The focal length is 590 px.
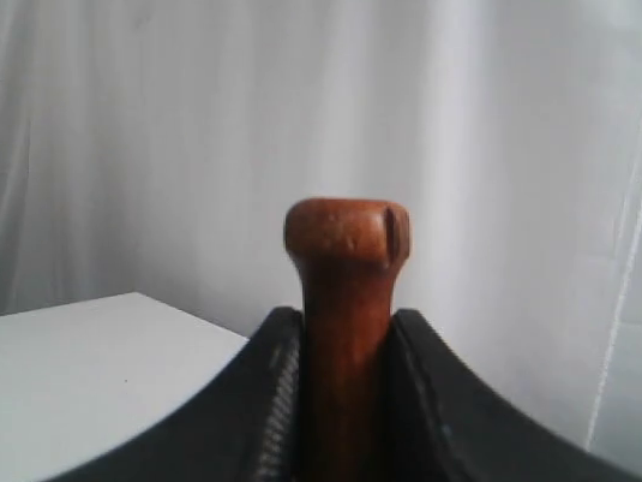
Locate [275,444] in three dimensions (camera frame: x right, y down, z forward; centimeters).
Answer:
(-0.5, 2.3, 6.9)

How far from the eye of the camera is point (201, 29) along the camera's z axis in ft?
3.21

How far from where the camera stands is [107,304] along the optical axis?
105.8 cm

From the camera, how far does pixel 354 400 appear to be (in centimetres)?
9.8

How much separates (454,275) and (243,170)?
394 millimetres

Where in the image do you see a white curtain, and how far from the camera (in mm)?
[531,132], 653 mm

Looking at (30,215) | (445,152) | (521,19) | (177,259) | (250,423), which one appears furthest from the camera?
(30,215)

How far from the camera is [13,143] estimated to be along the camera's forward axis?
4.792 feet

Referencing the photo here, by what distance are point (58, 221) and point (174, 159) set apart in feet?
1.48

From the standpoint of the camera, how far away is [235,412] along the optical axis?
7.7cm

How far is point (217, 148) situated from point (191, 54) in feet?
0.56

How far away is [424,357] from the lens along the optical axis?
9.4cm

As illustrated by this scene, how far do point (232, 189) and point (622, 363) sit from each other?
2.016 feet

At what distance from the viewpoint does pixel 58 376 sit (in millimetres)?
764

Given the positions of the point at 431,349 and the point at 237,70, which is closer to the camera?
the point at 431,349

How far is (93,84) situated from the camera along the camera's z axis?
1.21m

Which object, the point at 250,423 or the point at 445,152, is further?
the point at 445,152

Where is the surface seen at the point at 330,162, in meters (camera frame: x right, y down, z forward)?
(0.014, -0.111, 0.833)

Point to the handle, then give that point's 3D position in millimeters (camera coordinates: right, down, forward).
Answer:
[345, 242], at (4, 0, 107)
